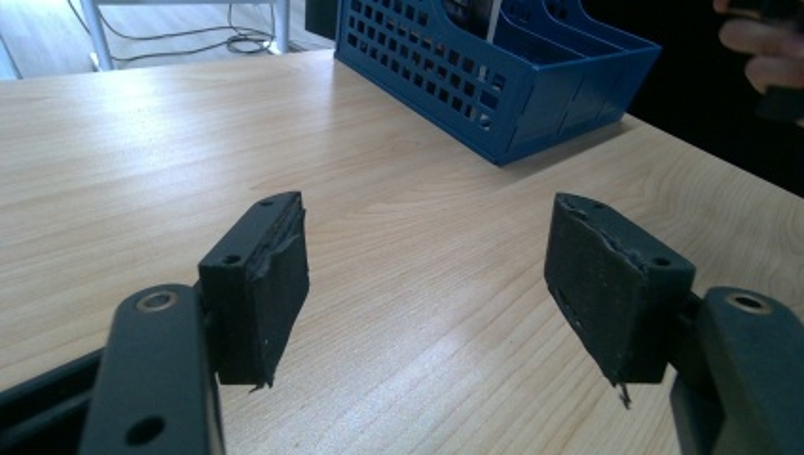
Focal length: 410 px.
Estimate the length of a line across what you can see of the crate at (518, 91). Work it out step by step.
Real size ≈ 29.6 cm
Edge pixels: (374, 82), (639, 82)
Apparent size = 639 − 374 = 265 px
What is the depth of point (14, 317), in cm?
18.4
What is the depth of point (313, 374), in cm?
19.1
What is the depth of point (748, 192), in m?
0.42
